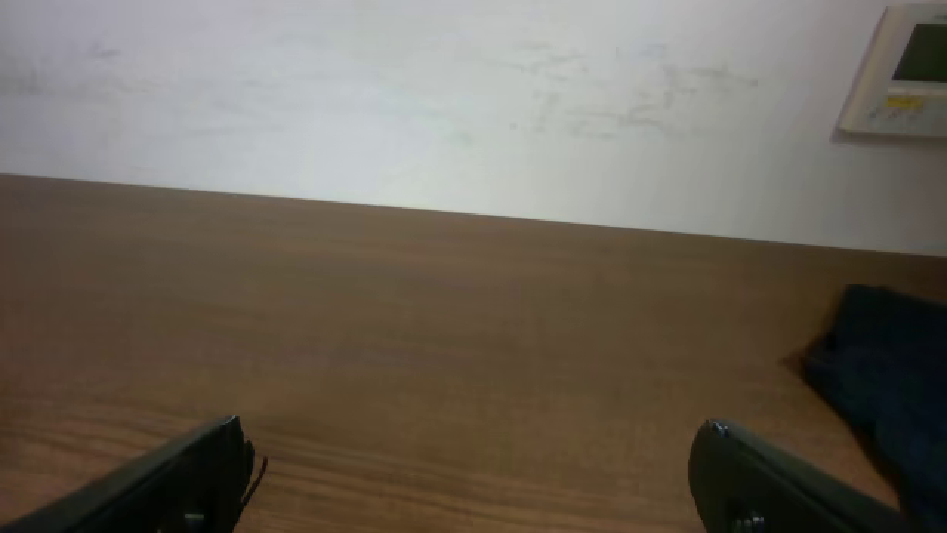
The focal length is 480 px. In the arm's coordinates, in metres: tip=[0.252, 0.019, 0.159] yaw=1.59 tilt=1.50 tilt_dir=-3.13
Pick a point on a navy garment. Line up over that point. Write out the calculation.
Navy garment: pixel (876, 363)
Where the gripper would land: below the image
Error right in the image ≈ 0.312 m
Error up in the image ≈ 0.215 m
Image right, in the arm's axes = (cos(yaw), sin(yaw)) = (cos(1.59), sin(1.59)) = (-0.019, 1.000)
Image up, in the arm's axes = (-sin(yaw), cos(yaw)) = (-1.000, -0.019)
Move = error right × image right + error up × image up = 0.312 × (-0.019, 1.000) + 0.215 × (-1.000, -0.019) = (-0.221, 0.308) m
Target = tip + move = (0.252, 0.019) + (-0.221, 0.308) = (0.031, 0.327) m
Length of the move = √((-0.221)² + 0.308²) = 0.379 m
Lined up already (within 0.02 m)? 0.379 ≥ 0.02, so no
